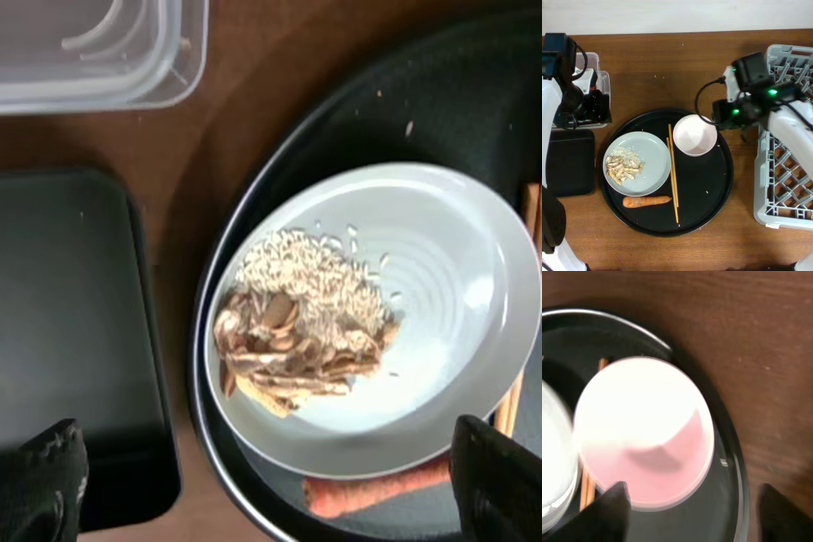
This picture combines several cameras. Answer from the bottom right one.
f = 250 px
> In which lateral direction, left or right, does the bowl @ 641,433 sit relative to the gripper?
left
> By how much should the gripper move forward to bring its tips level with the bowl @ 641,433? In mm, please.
138 mm
